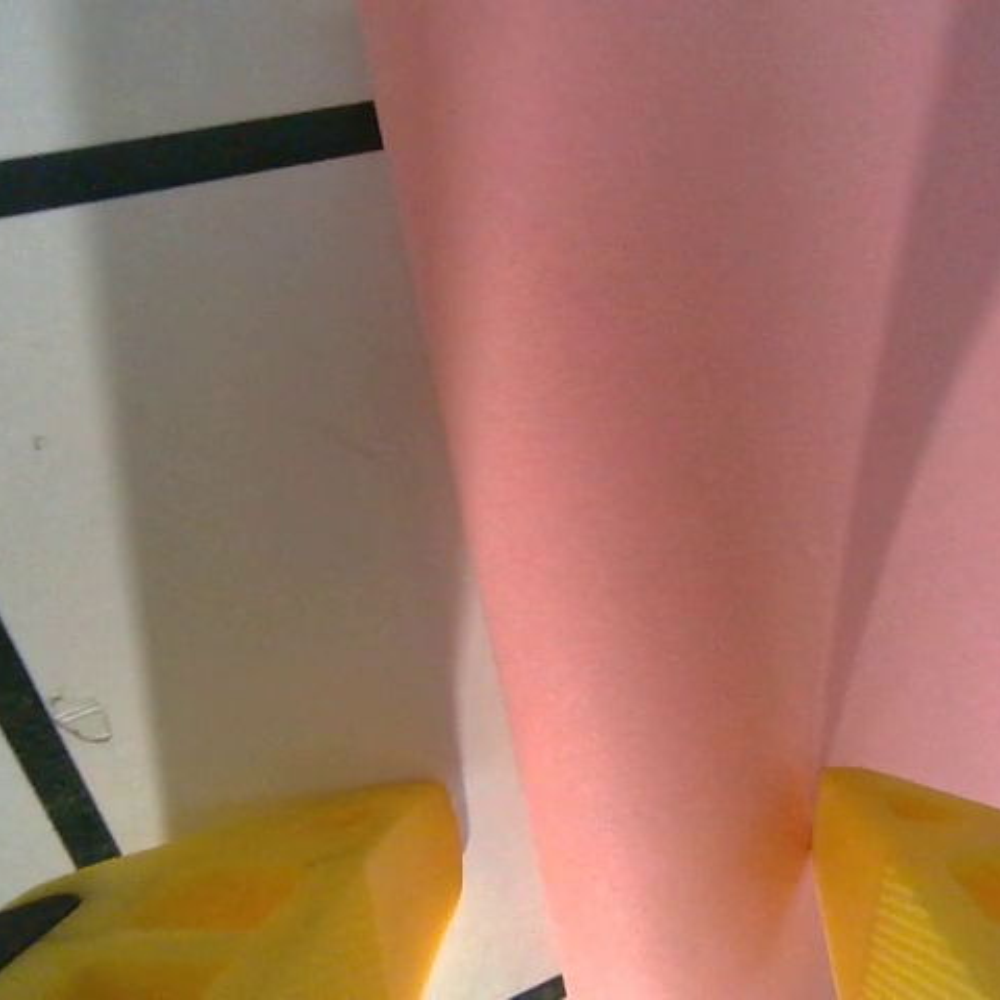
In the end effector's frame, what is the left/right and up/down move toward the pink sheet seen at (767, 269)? Right by 1 inch, up by 2 inches.
